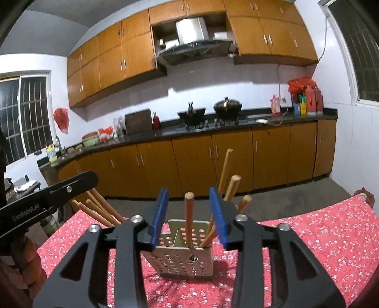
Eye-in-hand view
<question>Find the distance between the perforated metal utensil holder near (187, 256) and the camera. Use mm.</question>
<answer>It's roughly 191 mm from the lens.</answer>
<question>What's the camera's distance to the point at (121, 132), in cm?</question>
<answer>194.2 cm.</answer>
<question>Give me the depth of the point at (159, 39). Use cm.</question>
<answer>Looks like 145.0 cm.</answer>
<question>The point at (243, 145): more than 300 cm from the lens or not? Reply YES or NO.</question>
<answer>NO.</answer>
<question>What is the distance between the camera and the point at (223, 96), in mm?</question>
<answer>I'd estimate 1683 mm.</answer>
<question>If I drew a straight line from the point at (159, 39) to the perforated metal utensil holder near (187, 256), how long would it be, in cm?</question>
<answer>210.7 cm</answer>
